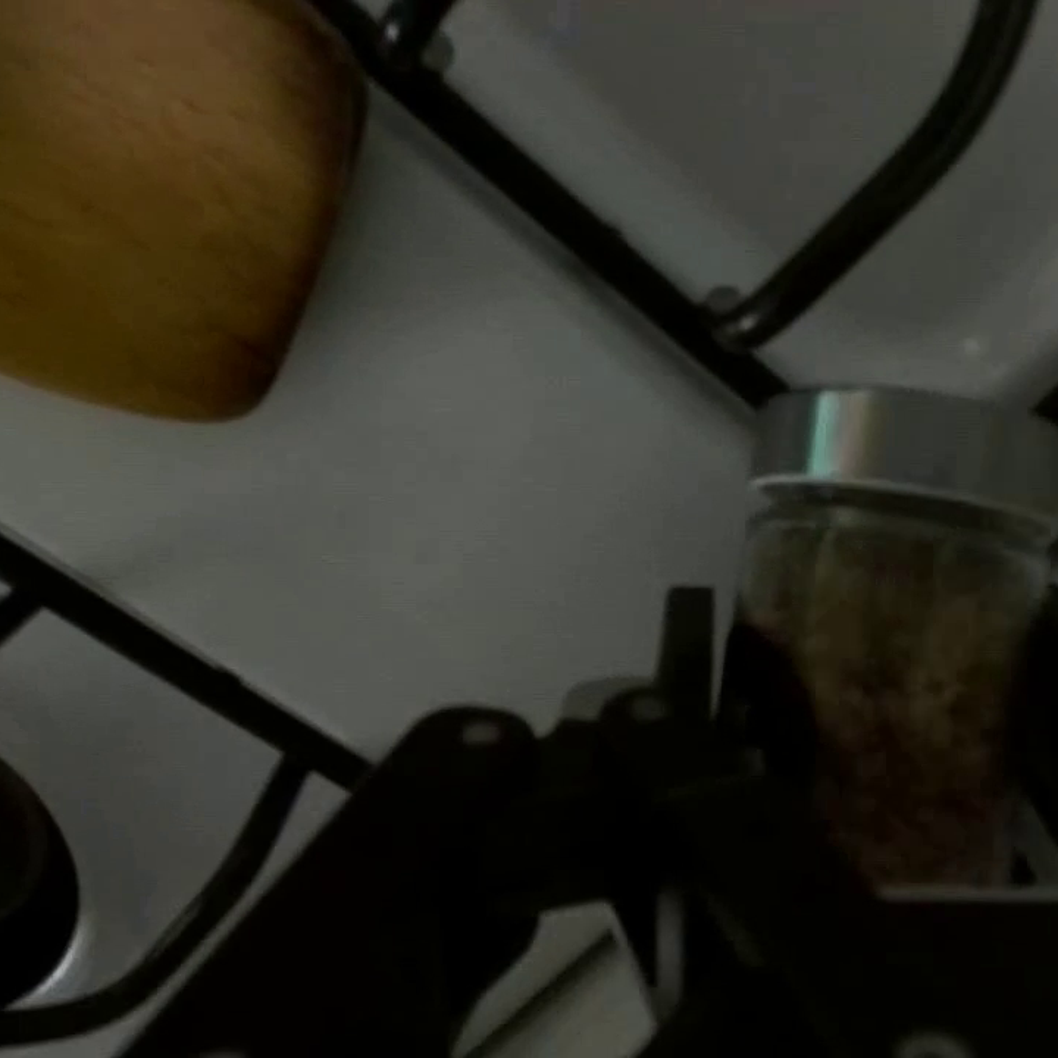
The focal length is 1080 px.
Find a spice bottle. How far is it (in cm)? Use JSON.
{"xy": [904, 566], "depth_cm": 13.9}
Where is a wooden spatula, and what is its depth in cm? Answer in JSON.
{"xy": [49, 204], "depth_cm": 14.9}
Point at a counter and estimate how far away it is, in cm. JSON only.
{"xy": [418, 507], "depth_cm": 18.3}
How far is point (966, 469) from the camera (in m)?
0.136
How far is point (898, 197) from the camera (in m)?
0.136
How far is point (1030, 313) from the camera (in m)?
0.179
